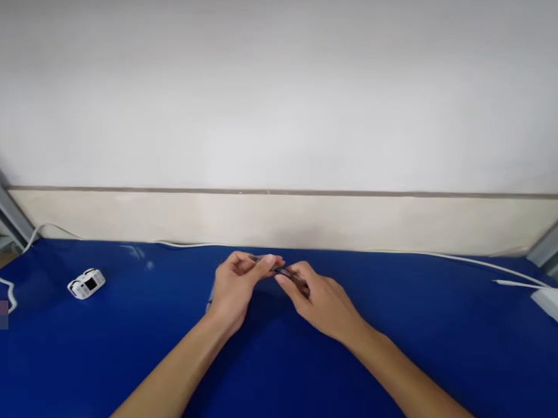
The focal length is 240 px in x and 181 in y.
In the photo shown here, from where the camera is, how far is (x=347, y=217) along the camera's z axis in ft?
1.740

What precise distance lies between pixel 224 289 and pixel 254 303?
0.124 meters

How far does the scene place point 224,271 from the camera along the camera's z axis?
40.6 centimetres

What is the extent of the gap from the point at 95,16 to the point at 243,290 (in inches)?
26.25

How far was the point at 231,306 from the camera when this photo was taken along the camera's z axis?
36.5 cm

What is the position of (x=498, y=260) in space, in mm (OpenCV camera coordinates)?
(450, 133, 621)

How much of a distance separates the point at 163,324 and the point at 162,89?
708 millimetres

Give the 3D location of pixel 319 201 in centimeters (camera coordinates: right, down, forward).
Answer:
(7.5, -2.2, 49.6)

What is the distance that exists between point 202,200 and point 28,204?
1.420 feet

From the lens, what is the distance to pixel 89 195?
47.8 centimetres

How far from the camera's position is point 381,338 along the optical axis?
38.3 cm

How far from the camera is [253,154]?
457mm

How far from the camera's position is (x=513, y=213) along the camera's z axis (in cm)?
54.6

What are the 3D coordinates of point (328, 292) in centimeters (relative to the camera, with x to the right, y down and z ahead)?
(6.7, 15.7, 40.3)

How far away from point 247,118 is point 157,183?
0.253 metres

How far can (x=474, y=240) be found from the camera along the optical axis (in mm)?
592

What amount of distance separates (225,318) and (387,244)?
393 mm

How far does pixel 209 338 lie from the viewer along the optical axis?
1.120ft
